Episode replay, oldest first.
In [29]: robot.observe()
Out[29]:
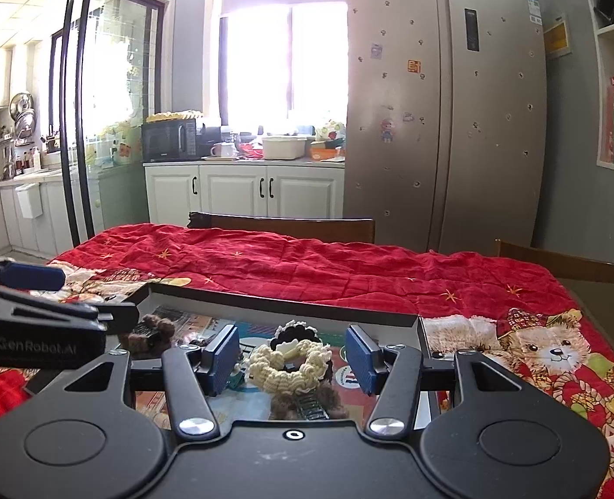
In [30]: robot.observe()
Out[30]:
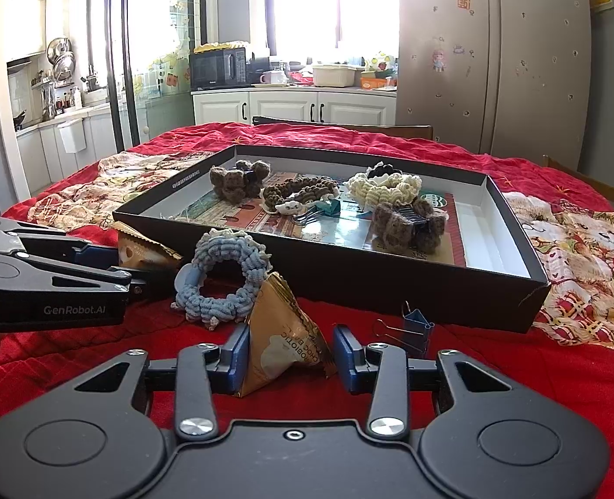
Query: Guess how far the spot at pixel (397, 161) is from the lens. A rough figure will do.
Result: ~35cm
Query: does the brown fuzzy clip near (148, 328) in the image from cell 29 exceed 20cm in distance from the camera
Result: yep
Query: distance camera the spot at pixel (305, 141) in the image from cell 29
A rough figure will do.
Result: ~188cm
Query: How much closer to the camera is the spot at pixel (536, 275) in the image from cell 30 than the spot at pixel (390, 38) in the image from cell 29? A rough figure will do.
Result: 93cm
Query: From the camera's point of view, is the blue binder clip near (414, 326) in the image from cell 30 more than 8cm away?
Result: yep
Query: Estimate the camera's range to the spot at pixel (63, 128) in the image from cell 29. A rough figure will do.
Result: ~134cm
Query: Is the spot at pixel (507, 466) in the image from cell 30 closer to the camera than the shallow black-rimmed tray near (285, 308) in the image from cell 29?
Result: yep
